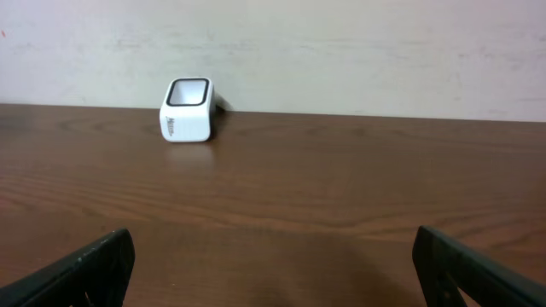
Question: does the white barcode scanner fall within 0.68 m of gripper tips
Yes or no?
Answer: Yes.

